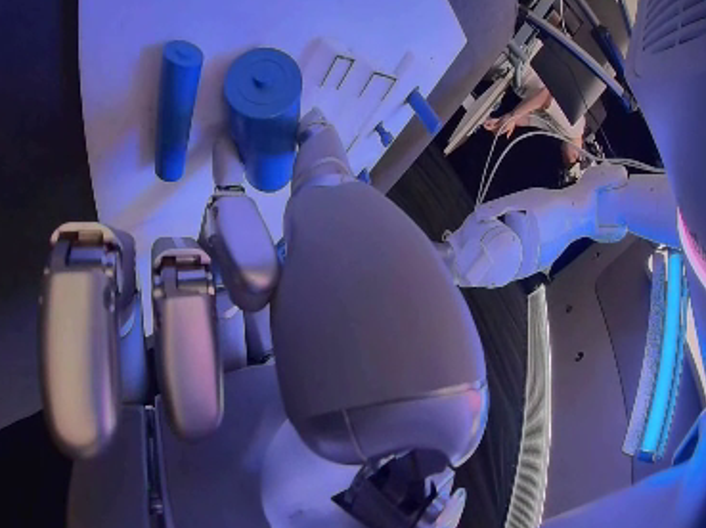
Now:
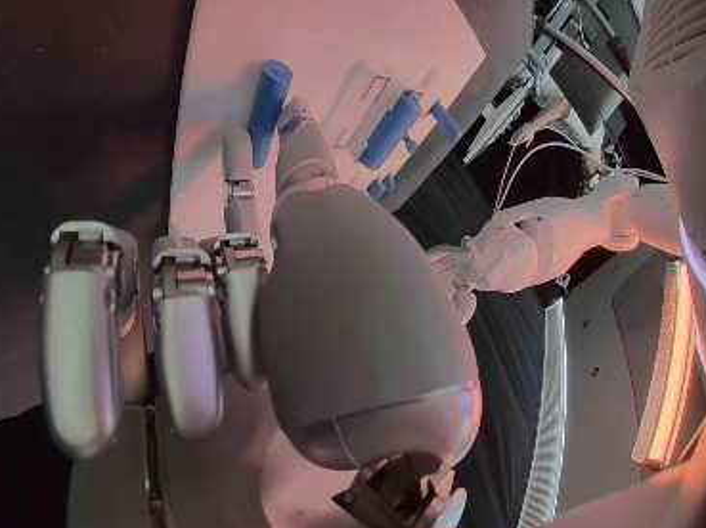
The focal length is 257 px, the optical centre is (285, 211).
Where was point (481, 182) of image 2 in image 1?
[462, 174]
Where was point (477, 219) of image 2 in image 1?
[459, 212]
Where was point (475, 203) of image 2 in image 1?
[457, 196]
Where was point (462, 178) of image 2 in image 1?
[442, 171]
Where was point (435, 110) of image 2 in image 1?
[412, 98]
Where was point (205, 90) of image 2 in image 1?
[113, 82]
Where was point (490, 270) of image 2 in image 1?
[472, 266]
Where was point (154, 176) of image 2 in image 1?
[73, 187]
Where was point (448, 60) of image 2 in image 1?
[426, 43]
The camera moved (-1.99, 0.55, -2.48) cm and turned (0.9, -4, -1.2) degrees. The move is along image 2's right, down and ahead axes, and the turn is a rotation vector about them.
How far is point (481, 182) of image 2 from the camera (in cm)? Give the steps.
Match in image 1: (462, 174)
Lens distortion: too large to triangulate
Depth by eye ≈ 196.3 cm
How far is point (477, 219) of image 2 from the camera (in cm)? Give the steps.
Match in image 1: (459, 212)
Lens distortion: too large to triangulate
Depth by eye ≈ 179.1 cm
